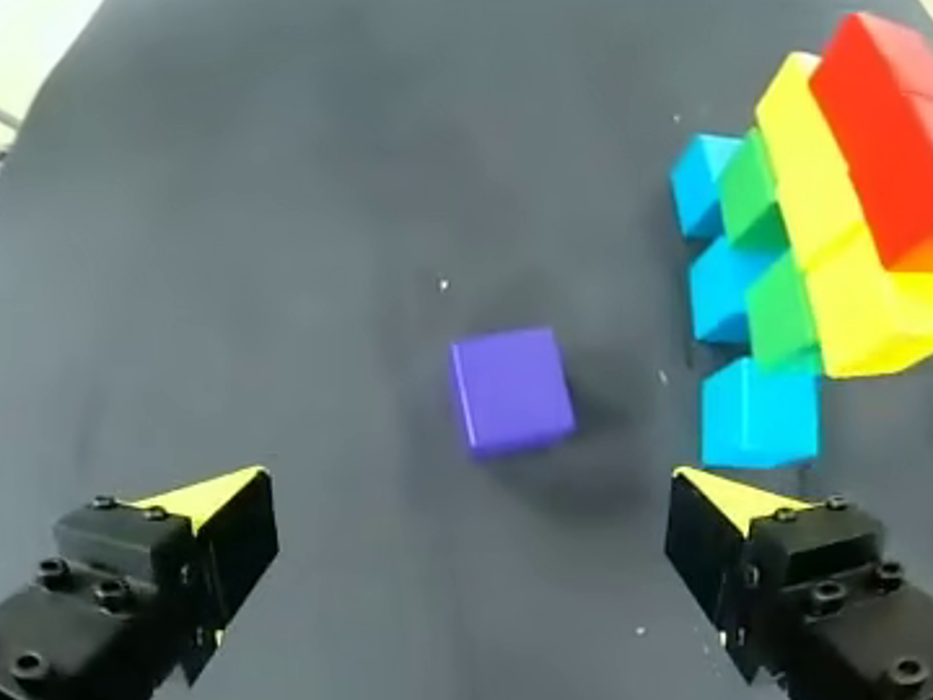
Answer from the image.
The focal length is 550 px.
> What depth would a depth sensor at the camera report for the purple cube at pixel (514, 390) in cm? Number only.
14.6
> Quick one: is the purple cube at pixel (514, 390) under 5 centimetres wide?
Yes
